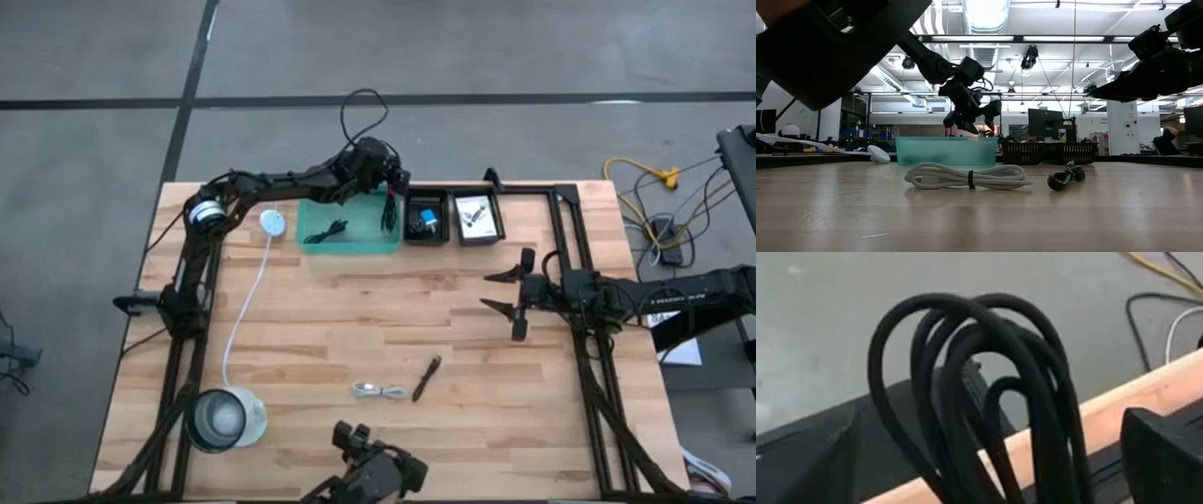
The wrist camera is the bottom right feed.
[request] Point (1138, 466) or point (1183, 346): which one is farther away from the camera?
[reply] Point (1183, 346) is further.
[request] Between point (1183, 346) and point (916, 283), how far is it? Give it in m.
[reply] It's about 0.69 metres.
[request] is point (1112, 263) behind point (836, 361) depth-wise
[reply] yep
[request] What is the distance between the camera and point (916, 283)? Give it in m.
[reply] Its depth is about 1.29 metres.
